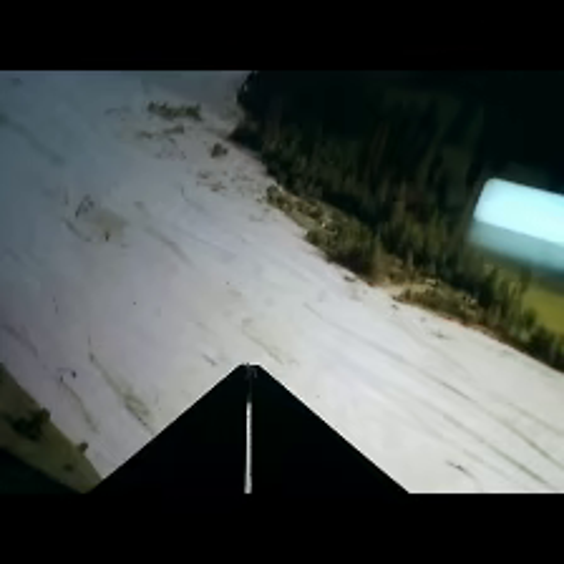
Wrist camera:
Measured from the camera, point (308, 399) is 402 millimetres away.
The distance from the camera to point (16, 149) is 498 millimetres.
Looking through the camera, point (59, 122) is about 493 millimetres away.
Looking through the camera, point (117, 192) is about 460 millimetres away.
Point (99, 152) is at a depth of 476 millimetres.
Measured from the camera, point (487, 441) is 368 millimetres away.
